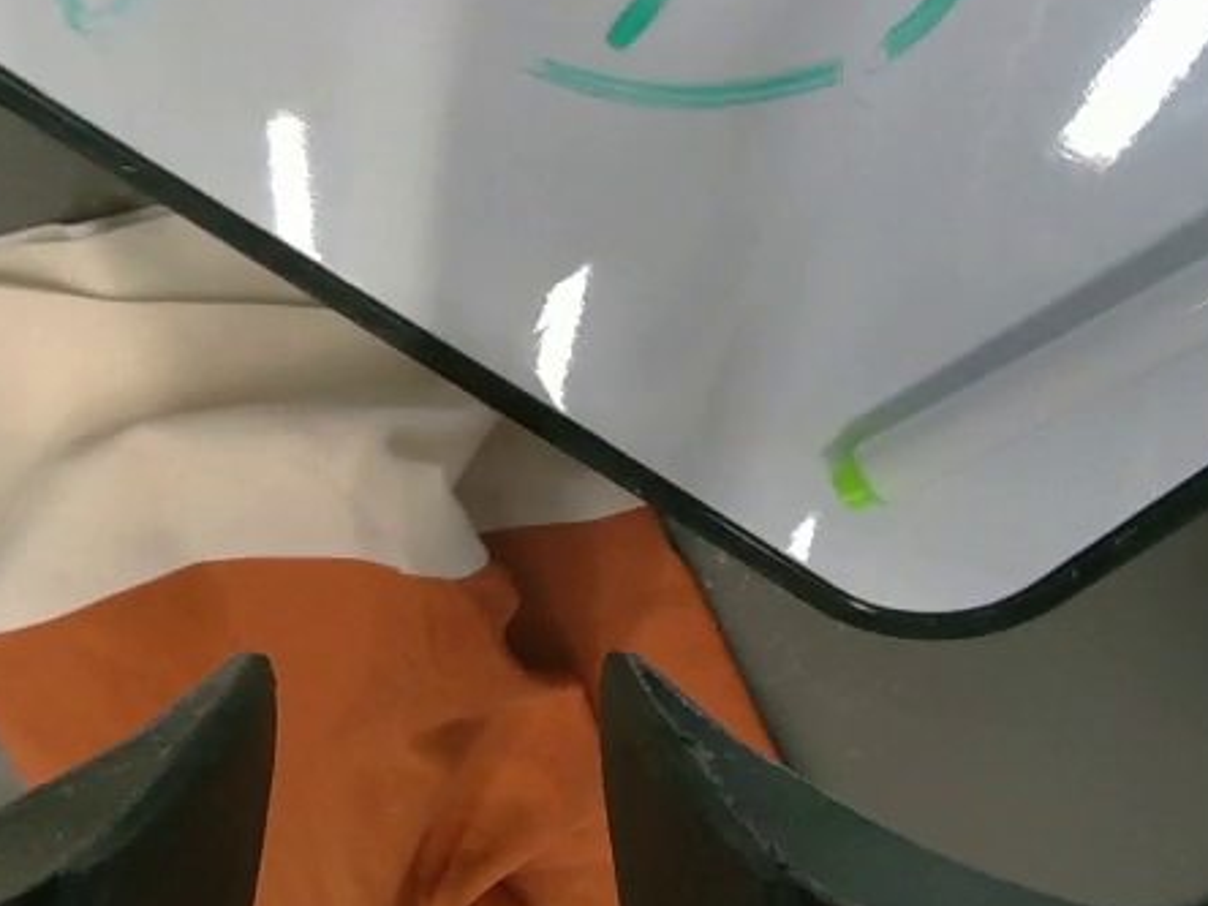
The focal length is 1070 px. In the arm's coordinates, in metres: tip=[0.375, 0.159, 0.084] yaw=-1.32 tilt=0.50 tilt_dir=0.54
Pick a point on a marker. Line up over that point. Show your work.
Marker: pixel (1089, 333)
Spot straight below the gripper: (494, 499)
Error right in the picture ≈ 0.076 m
Error up in the picture ≈ 0.051 m
Picture right, in the arm's axes = (cos(yaw), sin(yaw)) = (cos(-1.32), sin(-1.32)) = (0.248, -0.969)
Picture up, in the arm's axes = (-sin(yaw), cos(yaw)) = (0.969, 0.248)
Move = error right * picture right + error up * picture up = 0.076 * (0.248, -0.969) + 0.051 * (0.969, 0.248) = (0.068, -0.061) m
Goal = tip + move = (0.375, 0.159) + (0.068, -0.061) = (0.443, 0.098) m
Length of the move = sqrt(0.068^2 + (-0.061)^2) = 0.091 m
Lined up before the move (within 0.02 m)? 0.091 >= 0.02, so no
